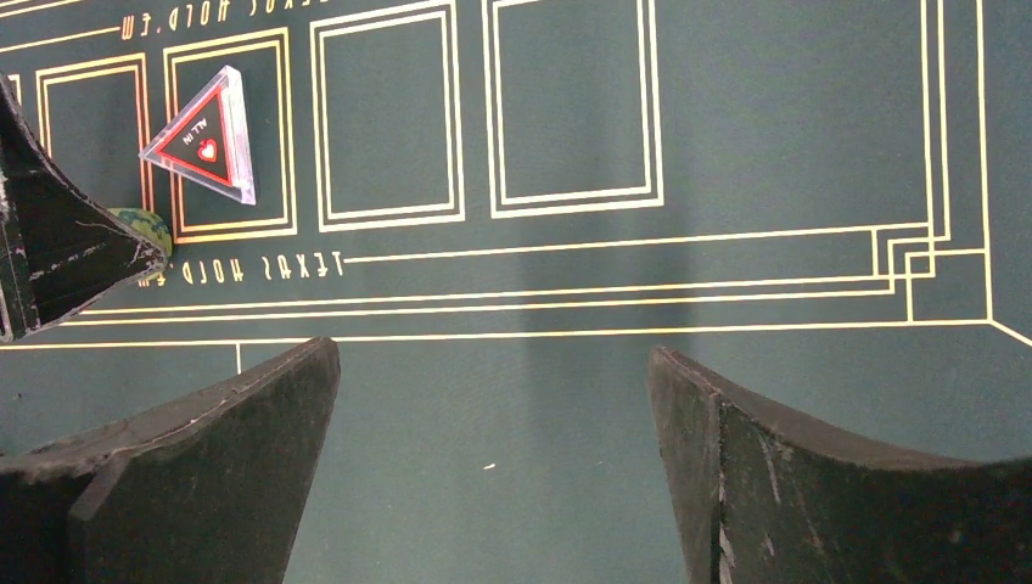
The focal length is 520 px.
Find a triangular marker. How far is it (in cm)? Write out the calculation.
Location: (198, 149)
Endpoints: (196, 181), (241, 79)
Apparent span = √((241 − 196)² + (181 − 79)²) = 111 px
Actual span ≈ 5.9 cm
Distance from the camera = focal length × actual span / apparent span = 520 × 5.9 / 111 = 27.6 cm
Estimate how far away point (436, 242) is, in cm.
25.3
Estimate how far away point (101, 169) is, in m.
0.30
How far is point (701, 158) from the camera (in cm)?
22.5
